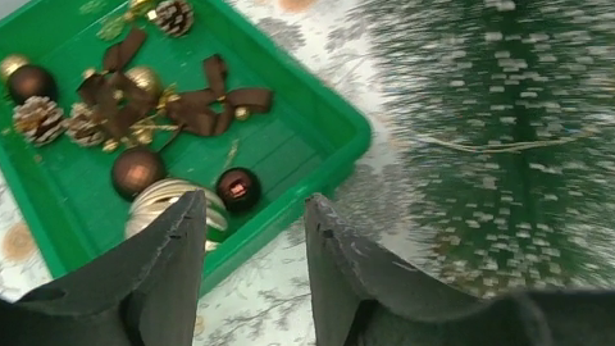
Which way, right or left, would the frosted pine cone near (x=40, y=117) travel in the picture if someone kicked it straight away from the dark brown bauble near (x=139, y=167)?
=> left
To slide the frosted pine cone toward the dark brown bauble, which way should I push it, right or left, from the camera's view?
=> right
